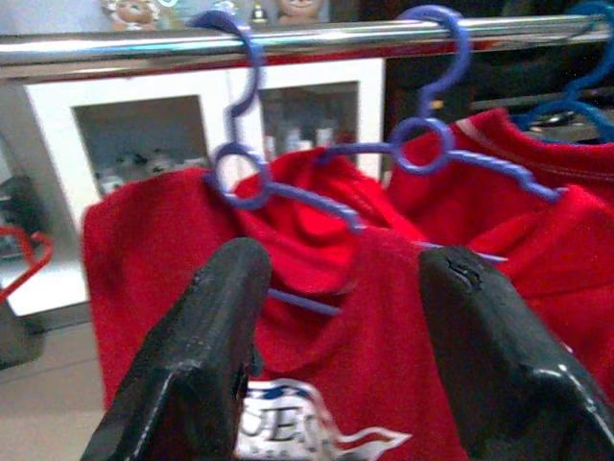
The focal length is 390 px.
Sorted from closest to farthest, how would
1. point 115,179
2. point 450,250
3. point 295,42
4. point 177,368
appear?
point 177,368, point 450,250, point 295,42, point 115,179

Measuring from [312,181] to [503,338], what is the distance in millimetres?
215

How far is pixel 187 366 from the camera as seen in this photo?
0.193ft

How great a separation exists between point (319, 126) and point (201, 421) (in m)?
0.964

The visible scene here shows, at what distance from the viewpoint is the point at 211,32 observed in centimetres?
18.1

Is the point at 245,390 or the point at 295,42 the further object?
the point at 295,42

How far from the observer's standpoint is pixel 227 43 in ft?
0.596

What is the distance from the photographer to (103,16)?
0.889m

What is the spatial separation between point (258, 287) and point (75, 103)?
901mm

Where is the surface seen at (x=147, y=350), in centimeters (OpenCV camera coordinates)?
(-2.7, 2.0, 6.5)

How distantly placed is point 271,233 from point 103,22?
0.938 m

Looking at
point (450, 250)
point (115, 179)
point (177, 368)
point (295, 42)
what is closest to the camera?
point (177, 368)

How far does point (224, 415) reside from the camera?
64 millimetres

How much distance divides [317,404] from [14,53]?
0.222 meters

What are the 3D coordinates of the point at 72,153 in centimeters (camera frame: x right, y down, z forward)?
(-51.8, -16.5, 83.6)

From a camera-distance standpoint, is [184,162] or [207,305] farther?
[184,162]

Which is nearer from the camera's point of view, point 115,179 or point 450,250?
point 450,250

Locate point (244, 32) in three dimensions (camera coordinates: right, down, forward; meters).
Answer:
(-0.032, -0.093, 0.183)

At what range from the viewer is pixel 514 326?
0.212 ft

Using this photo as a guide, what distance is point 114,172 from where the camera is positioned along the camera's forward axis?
0.900 meters

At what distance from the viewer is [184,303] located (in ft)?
0.233

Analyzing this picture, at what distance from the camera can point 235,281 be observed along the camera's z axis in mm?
76

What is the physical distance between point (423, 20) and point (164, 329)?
225 mm
